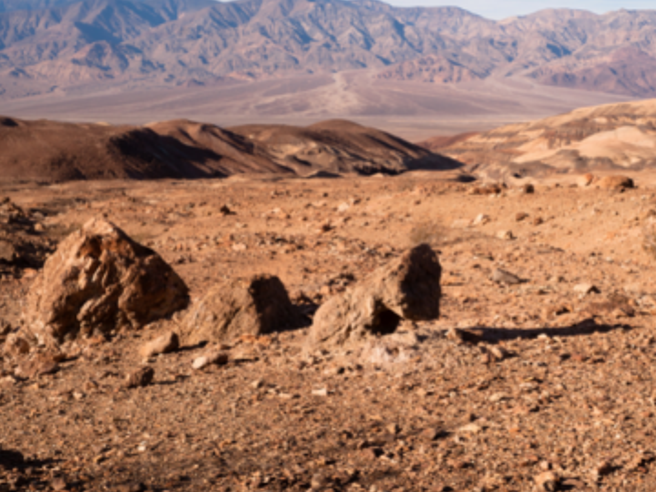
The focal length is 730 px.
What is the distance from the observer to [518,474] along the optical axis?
474cm

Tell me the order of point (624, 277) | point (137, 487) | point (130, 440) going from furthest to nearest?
point (624, 277) > point (130, 440) > point (137, 487)

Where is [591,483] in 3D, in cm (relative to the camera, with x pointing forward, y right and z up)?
(455, 163, -147)

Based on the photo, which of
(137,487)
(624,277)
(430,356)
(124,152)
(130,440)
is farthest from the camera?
(124,152)

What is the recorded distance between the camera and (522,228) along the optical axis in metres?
16.9

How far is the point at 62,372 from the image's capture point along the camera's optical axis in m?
7.90

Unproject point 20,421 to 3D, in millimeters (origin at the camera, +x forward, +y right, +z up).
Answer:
(6491, -2573, -1470)

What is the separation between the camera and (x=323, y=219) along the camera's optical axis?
63.7 feet

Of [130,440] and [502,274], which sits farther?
[502,274]

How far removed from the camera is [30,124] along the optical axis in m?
66.3

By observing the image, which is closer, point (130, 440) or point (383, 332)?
point (130, 440)

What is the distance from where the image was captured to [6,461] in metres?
5.44

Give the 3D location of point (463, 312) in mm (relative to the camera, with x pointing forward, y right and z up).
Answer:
(9293, 1727, -841)

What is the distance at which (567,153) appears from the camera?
254 ft

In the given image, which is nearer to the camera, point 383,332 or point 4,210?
point 383,332

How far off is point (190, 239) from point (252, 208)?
5586 millimetres

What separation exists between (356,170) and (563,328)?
70392mm

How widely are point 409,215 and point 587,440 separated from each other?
14.6m

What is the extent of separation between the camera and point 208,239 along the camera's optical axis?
16480mm

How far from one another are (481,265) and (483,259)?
0.58 metres

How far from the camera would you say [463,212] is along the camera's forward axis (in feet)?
61.6

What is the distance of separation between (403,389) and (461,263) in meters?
6.93

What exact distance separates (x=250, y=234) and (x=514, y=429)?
40.2ft
